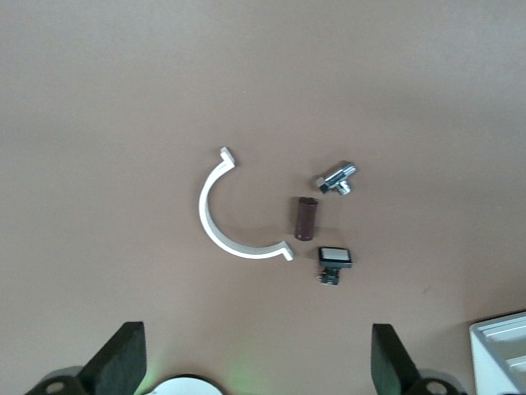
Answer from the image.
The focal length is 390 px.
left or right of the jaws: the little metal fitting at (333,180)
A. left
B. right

B

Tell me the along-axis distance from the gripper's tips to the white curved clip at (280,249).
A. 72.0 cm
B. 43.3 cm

B

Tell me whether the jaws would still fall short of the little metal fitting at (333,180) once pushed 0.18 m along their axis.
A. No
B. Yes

B

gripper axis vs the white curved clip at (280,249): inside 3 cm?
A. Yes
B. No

B

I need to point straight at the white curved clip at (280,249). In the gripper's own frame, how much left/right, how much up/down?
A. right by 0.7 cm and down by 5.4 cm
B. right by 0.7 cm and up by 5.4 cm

A

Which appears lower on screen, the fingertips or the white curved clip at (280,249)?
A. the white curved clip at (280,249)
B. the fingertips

B

